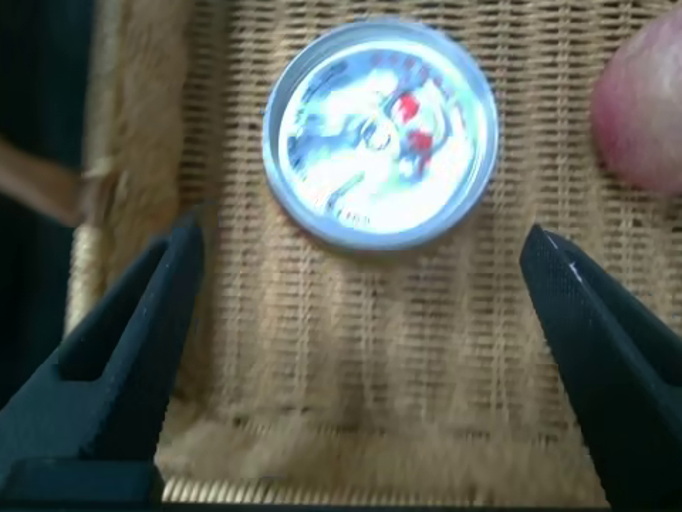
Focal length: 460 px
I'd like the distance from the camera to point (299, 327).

0.210 m

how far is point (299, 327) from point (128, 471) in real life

0.149 m

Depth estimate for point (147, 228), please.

0.178 m

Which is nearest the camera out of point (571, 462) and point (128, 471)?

Point (128, 471)

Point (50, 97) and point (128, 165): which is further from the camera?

Point (50, 97)

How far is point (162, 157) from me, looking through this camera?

0.190 m

